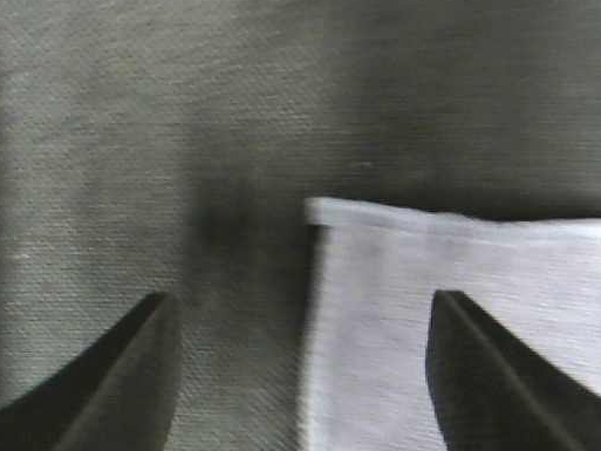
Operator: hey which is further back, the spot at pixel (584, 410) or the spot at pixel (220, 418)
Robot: The spot at pixel (220, 418).
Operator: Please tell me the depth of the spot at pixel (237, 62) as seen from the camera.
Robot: 143 millimeters.
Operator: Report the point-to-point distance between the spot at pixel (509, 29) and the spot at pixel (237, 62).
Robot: 67 millimeters.
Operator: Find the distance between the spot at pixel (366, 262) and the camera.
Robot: 150 millimeters.
